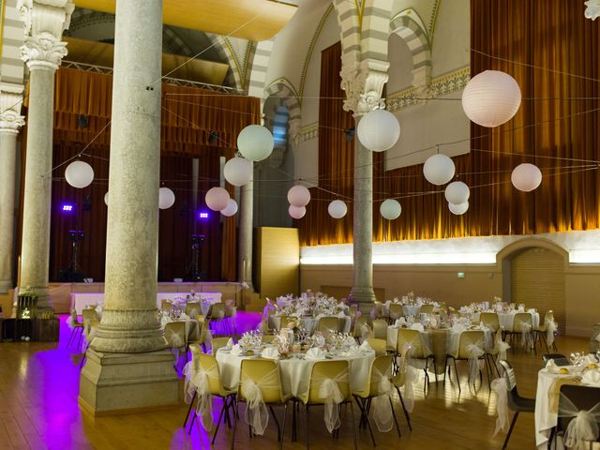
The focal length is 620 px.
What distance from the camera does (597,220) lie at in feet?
41.4

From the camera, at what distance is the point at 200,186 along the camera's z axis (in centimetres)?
2202

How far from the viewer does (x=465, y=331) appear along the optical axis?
7.61 metres

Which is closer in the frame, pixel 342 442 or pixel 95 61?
pixel 342 442

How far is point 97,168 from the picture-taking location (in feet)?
69.3

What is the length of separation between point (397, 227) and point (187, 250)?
822cm

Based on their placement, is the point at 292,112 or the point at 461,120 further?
the point at 292,112

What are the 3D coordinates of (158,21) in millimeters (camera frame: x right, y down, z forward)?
(-1481, -2140, 6508)

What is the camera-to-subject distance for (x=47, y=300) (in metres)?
11.5

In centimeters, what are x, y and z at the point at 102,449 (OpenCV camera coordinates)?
(-153, 174, 480)

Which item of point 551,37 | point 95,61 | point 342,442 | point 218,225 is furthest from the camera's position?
point 218,225

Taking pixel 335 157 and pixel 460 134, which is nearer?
pixel 460 134

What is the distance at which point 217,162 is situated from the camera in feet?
71.6

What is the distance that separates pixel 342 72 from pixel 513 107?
25.7 feet

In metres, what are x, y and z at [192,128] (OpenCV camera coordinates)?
(-3.13, -2.81, 18.11)

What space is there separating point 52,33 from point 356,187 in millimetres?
6690

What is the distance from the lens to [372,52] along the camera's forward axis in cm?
1363

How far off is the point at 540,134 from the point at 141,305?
35.4 ft

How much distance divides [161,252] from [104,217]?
249cm

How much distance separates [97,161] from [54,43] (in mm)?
10042

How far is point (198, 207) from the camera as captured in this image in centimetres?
2203

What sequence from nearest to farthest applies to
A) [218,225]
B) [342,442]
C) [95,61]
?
1. [342,442]
2. [95,61]
3. [218,225]

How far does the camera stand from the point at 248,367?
5184 millimetres
